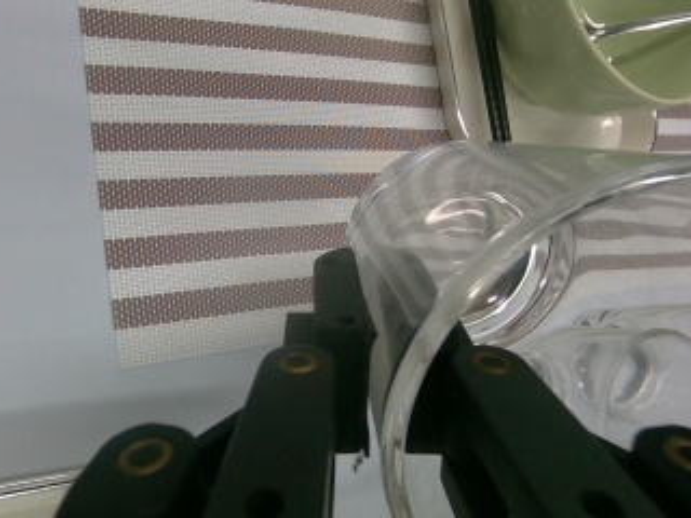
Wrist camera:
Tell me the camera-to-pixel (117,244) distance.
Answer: Pixel (117,244) sits about 17.3 centimeters away.
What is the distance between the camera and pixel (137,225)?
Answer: That's 17.6 centimeters.
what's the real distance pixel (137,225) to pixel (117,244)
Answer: About 1.0 centimeters apart.
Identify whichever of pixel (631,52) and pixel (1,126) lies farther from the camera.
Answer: Pixel (631,52) is farther.
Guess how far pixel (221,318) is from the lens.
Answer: The depth is 18.8 centimeters.
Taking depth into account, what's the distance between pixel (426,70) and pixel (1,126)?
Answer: Around 19.1 centimeters, point to point.
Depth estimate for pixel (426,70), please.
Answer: I'd say 24.4 centimeters.
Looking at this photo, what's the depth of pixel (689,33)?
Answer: Maybe 25.3 centimeters.
